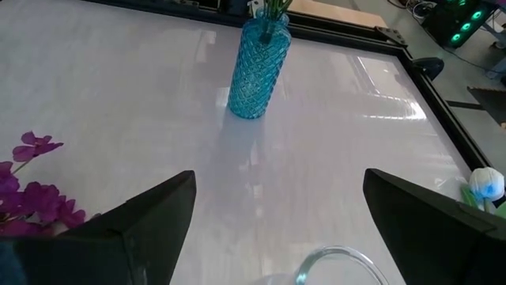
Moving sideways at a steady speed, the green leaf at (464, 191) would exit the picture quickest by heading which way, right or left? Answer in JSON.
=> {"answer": "right"}
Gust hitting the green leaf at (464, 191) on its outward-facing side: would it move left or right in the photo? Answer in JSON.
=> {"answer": "left"}
